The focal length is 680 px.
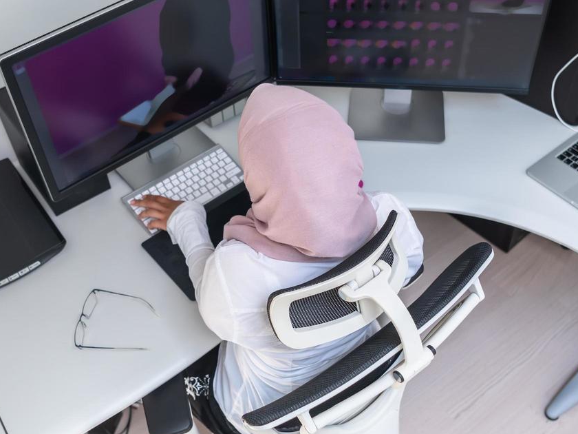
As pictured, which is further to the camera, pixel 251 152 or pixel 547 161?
pixel 547 161

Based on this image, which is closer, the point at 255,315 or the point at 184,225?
the point at 255,315

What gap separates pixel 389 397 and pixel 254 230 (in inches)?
14.8

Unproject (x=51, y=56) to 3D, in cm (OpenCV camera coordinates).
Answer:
(-44, -30, 124)

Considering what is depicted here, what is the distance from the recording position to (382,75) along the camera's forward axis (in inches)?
64.6

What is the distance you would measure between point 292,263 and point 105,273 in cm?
50

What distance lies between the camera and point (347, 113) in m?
1.77

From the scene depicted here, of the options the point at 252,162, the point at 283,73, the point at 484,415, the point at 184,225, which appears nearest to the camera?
the point at 252,162

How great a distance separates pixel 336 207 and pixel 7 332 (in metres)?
0.75

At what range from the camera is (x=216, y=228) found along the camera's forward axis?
1.49m

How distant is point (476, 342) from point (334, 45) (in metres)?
1.05

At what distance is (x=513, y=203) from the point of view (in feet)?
5.15

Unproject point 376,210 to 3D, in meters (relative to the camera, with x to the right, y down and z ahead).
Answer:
(0.16, -0.01, 1.28)

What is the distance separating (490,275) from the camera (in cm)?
226

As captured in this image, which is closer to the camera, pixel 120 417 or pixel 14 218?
pixel 14 218

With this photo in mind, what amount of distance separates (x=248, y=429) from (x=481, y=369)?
1001 millimetres

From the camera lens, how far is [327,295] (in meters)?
1.12

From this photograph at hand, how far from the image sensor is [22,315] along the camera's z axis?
1.40 metres

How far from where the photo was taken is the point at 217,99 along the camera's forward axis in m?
1.60

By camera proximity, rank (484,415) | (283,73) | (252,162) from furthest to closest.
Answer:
(484,415) → (283,73) → (252,162)

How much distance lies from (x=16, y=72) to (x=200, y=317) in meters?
0.59

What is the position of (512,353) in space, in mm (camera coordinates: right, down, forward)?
(671, 412, 2089)

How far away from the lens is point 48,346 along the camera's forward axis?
135cm
